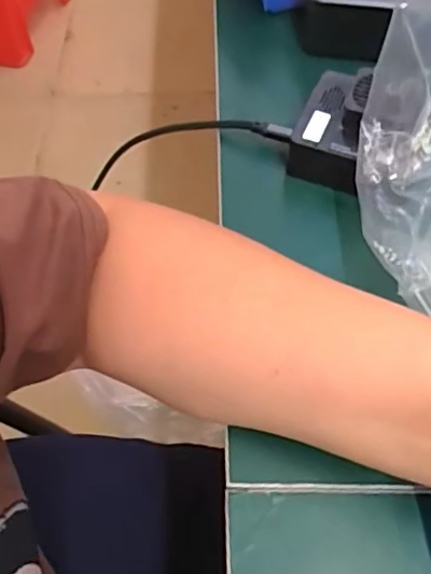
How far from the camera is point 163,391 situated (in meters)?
0.304

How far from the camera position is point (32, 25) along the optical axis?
1603 mm

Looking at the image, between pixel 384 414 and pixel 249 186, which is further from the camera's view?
pixel 249 186

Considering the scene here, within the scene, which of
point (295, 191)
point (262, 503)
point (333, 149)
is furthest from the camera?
point (295, 191)

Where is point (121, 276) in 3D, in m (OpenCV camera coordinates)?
(-0.046, -0.006, 0.288)

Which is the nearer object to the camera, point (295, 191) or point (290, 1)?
point (295, 191)

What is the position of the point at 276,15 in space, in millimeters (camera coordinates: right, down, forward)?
(51, -227, 481)

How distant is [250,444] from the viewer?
30.5cm

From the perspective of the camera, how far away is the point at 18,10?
4.912 feet

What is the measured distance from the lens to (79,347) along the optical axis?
305 mm

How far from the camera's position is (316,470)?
303 millimetres

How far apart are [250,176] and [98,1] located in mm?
1433

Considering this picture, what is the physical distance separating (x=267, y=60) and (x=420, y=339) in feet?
1.015

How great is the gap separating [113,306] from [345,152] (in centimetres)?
16.9

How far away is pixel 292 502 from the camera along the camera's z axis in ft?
0.974

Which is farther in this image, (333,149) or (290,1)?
(290,1)

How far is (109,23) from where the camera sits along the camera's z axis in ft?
5.184

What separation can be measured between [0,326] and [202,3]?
1378mm

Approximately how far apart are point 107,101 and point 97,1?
0.383 meters

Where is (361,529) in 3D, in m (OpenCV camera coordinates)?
(0.065, 0.108, 0.292)

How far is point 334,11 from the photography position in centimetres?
41.3

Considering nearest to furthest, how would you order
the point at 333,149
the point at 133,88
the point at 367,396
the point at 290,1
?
1. the point at 367,396
2. the point at 333,149
3. the point at 290,1
4. the point at 133,88

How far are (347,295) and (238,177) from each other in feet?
0.567
